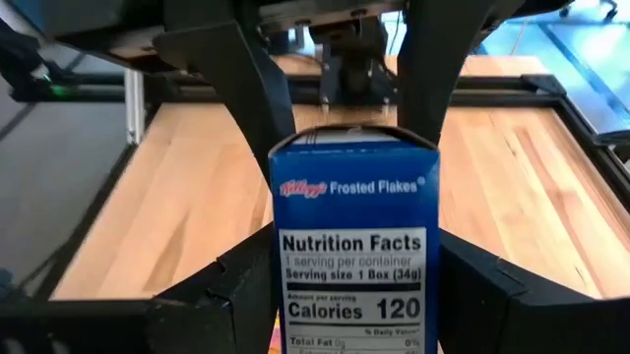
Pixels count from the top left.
What is the Euclidean distance from the gripper fingertips to the blue cereal box located at column 355, row 173 (centimeters)? Answer: 3.7 cm
